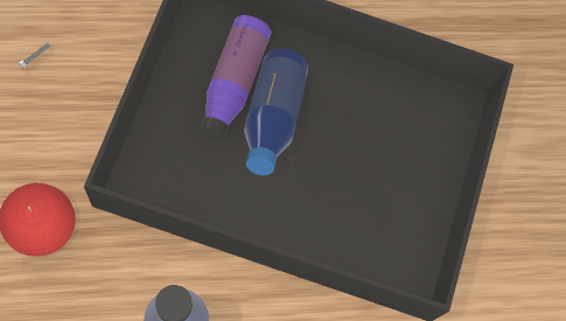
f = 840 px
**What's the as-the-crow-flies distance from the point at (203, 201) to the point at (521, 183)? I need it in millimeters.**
377

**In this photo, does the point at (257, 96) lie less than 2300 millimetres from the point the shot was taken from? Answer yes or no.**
Yes.

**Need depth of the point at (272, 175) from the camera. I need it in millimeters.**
968

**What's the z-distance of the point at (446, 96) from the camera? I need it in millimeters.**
1024

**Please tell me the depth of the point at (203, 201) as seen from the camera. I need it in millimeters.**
950

